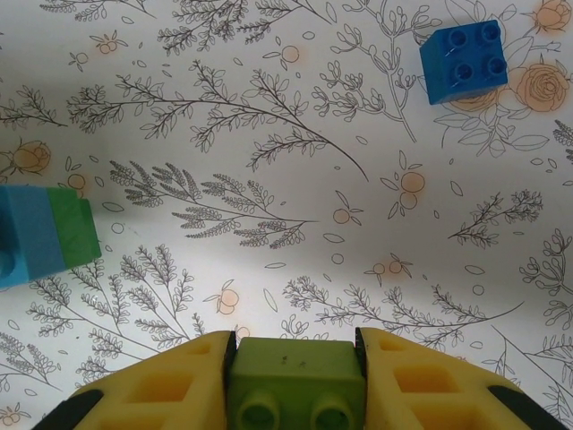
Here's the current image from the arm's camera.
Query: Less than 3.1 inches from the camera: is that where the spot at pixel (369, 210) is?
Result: No.
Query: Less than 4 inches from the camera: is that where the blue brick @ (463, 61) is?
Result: No.
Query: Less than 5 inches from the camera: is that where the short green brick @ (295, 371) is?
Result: Yes.
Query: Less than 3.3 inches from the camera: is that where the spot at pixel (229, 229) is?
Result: No.
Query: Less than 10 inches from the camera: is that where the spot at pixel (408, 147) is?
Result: Yes.
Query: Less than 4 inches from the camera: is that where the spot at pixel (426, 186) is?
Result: No.
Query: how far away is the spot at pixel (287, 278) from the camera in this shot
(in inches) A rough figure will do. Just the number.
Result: 7
